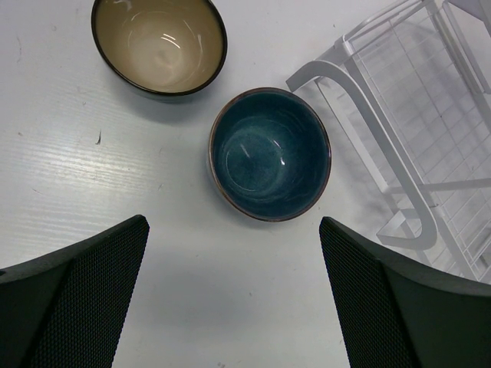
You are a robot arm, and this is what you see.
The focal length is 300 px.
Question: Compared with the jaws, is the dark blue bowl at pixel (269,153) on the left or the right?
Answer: right

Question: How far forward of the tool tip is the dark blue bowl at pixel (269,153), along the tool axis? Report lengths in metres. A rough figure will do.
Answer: 0.19

